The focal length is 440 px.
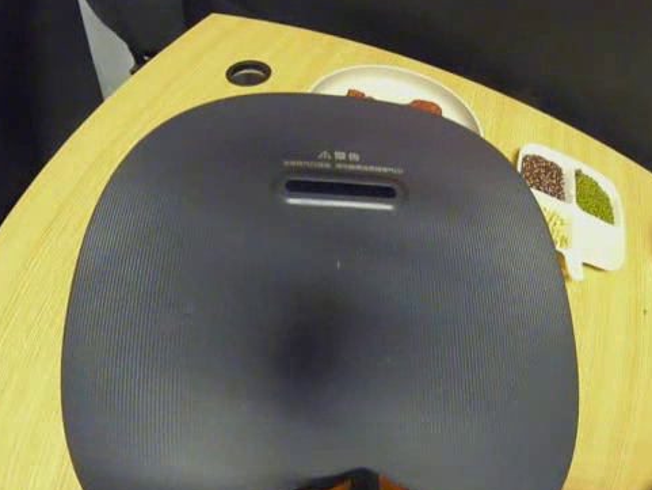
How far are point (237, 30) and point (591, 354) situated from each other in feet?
2.15

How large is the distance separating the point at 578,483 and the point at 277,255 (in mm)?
368

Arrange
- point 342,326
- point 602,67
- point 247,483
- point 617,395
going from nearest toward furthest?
point 247,483 → point 342,326 → point 617,395 → point 602,67

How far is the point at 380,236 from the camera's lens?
0.558 ft

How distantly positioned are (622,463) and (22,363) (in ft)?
1.90

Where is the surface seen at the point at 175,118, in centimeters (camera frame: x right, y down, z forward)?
(-7.2, -7.0, 19.2)

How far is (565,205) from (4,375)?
1.943 ft

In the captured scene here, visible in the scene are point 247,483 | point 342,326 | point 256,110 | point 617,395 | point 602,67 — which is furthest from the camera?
point 602,67

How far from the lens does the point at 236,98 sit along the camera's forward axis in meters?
0.20

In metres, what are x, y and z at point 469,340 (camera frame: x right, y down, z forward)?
(0.054, 0.040, 0.153)

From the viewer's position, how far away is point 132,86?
0.49 meters

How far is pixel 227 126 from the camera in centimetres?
19.2

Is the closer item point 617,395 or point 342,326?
point 342,326

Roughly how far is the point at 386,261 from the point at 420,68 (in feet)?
1.60

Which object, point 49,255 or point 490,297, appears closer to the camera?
point 490,297

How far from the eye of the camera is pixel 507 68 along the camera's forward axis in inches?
20.69

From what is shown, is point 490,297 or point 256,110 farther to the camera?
point 256,110

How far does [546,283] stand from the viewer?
0.17m

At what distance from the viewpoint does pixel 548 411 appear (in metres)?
0.14

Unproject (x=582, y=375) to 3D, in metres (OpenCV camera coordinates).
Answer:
(0.247, 0.135, 0.347)

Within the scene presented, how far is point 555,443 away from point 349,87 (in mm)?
467

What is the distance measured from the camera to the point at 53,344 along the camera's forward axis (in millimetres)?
308

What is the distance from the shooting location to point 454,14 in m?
0.49
